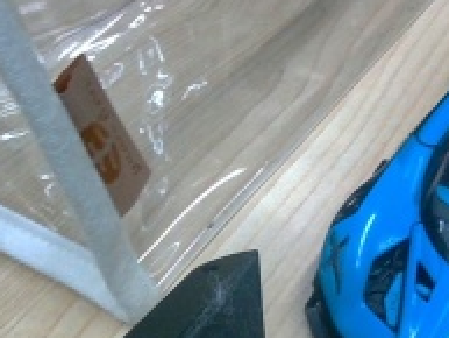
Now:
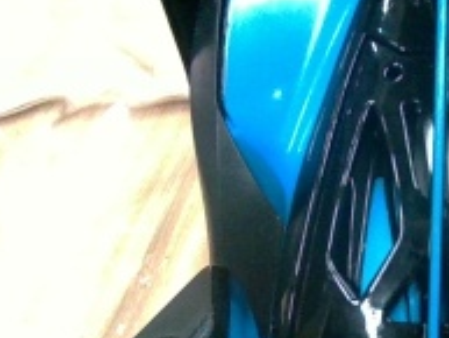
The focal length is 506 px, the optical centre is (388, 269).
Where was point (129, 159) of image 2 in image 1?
out of view
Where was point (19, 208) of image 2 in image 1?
out of view
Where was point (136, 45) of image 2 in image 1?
out of view
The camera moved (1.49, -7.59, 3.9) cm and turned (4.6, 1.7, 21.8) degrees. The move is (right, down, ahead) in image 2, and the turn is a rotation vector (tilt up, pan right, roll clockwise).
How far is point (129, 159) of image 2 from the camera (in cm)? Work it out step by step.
Match in image 1: out of view, so can't triangulate
Estimated depth ≈ 21.4 cm
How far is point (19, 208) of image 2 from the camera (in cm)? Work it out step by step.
Match in image 1: out of view, so can't triangulate
Estimated depth ≈ 20.7 cm
